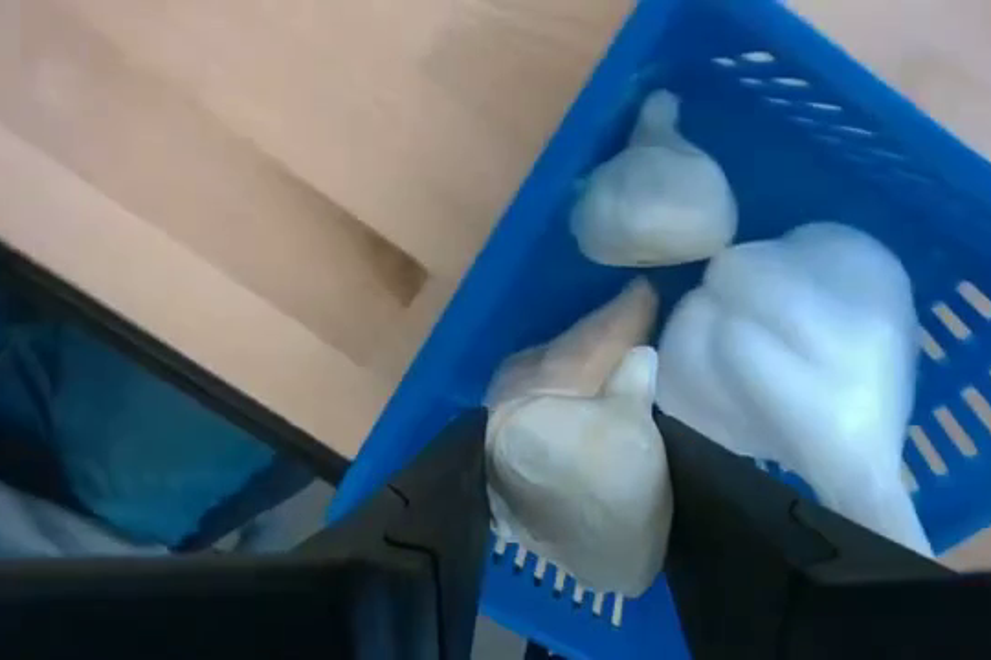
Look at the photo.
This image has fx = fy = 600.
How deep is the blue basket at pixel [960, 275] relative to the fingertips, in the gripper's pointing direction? approx. 3.3 centimeters
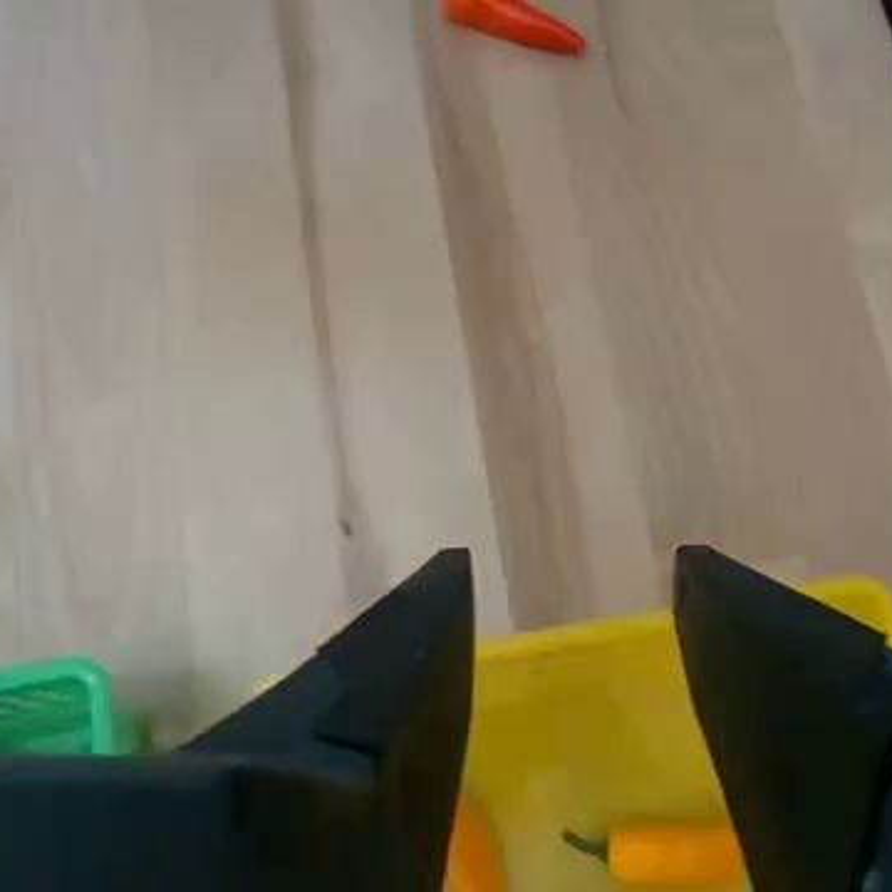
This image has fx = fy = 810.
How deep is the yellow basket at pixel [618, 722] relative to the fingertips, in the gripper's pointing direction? approx. 9.4 centimeters
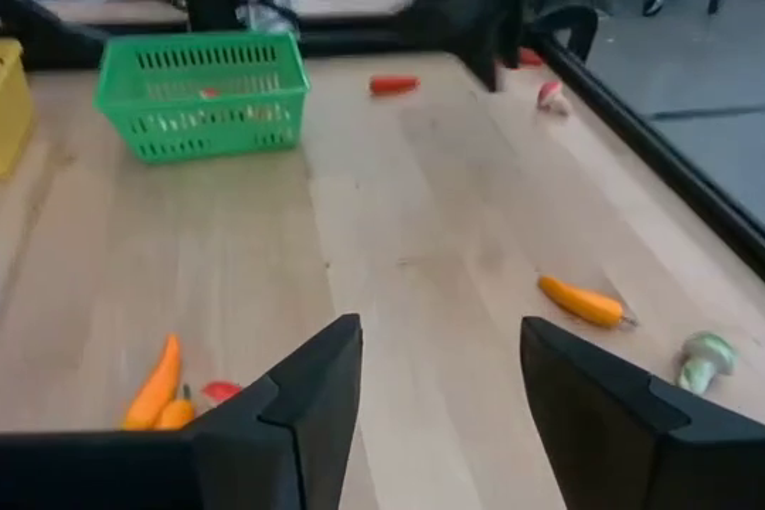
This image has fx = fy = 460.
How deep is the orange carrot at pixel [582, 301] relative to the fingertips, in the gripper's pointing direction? approx. 16.4 centimeters
